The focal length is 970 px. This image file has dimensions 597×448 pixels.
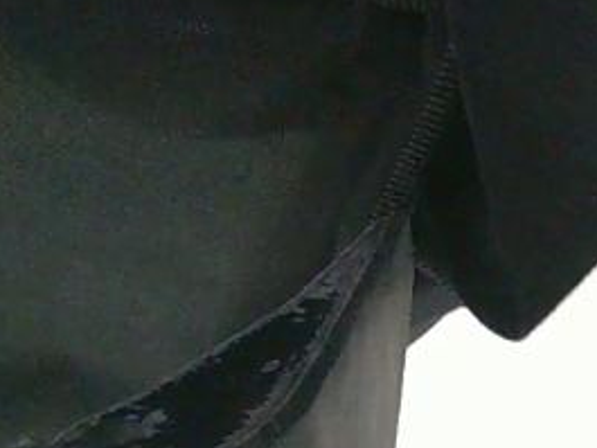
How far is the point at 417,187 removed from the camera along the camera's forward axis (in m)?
0.148

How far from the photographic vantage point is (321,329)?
0.333ft

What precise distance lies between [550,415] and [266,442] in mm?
193

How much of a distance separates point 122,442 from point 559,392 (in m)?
0.189

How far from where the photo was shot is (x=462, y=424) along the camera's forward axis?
269 millimetres

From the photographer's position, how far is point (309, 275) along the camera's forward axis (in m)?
0.201

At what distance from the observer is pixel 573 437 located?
0.830ft

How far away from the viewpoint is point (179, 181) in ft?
0.634

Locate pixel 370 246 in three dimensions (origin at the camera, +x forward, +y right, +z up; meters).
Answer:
(0.130, 0.010, -0.003)

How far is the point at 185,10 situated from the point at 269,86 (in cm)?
1.8

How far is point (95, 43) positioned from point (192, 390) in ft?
0.302

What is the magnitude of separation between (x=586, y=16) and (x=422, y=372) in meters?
0.162

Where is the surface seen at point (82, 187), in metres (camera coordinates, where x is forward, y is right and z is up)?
(0.203, -0.040, 0.008)

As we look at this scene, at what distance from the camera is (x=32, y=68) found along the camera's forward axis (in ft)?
0.587

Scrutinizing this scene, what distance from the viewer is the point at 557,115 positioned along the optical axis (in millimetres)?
122

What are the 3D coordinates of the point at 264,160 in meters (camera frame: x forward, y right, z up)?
(0.180, -0.005, 0.012)

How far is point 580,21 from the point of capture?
4.50 inches

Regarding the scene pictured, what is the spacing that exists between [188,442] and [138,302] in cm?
15.6
